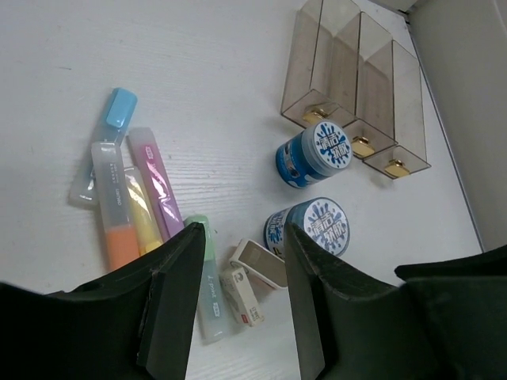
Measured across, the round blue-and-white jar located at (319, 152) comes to 5.9 cm.
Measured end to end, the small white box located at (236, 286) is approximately 5.7 cm.
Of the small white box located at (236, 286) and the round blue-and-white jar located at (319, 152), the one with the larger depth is the round blue-and-white jar.
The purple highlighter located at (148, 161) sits 29.1 cm from the camera.
